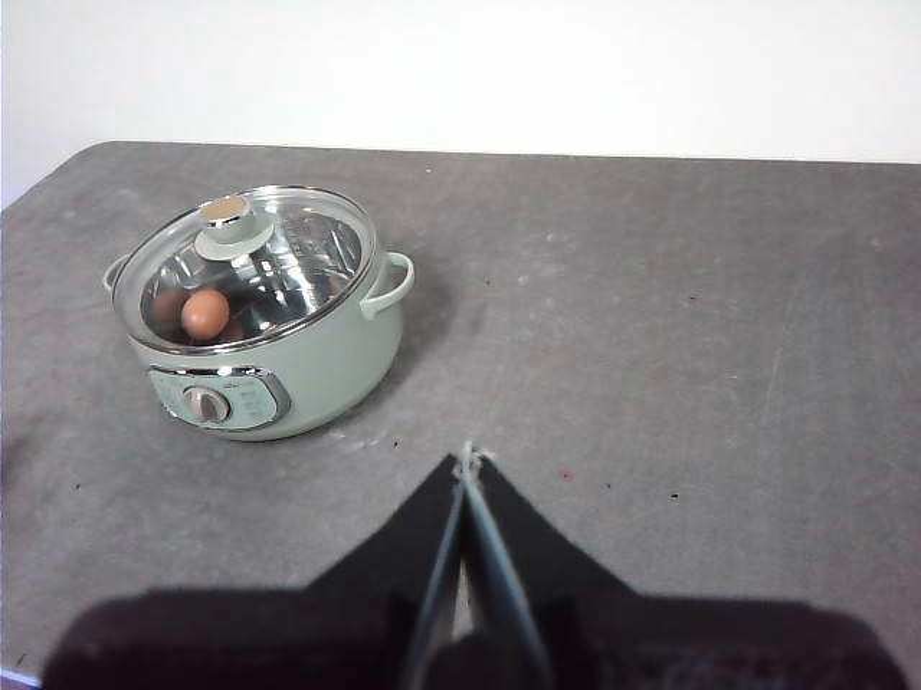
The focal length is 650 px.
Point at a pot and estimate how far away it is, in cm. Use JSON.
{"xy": [256, 305], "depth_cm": 67.1}
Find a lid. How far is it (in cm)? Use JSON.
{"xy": [256, 262], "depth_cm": 65.4}
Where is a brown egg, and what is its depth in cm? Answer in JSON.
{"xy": [206, 309], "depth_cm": 62.9}
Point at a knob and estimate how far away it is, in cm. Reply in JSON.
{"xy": [206, 403], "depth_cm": 53.7}
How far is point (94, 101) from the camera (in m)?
1.050
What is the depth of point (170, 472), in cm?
60.2
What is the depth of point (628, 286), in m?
0.702
